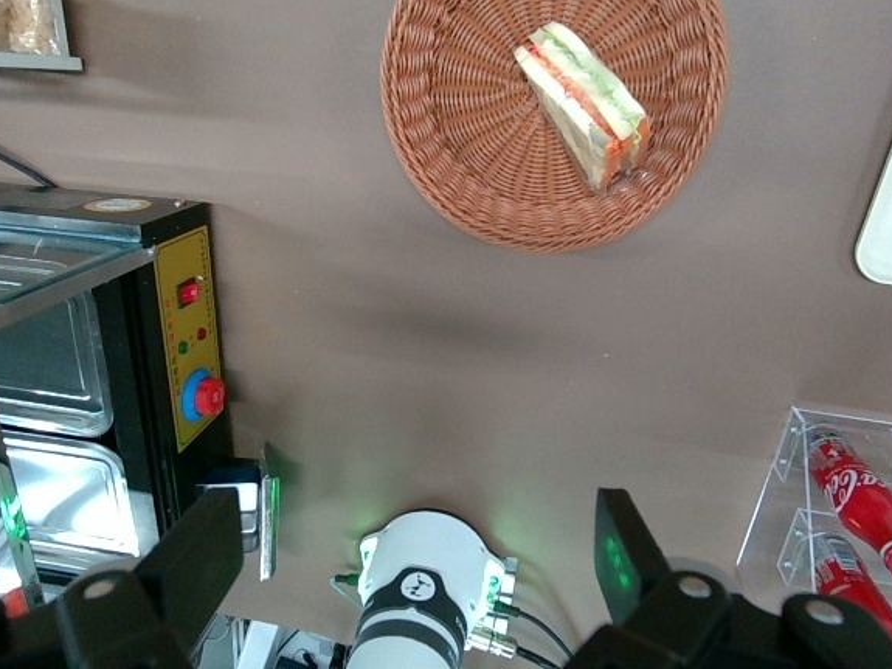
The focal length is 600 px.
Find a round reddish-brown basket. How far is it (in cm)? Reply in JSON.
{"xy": [480, 149], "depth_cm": 58.0}
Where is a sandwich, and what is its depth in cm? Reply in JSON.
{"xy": [599, 121], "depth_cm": 46.0}
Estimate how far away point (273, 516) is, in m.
0.71
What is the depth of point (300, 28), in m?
0.58
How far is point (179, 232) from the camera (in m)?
0.60
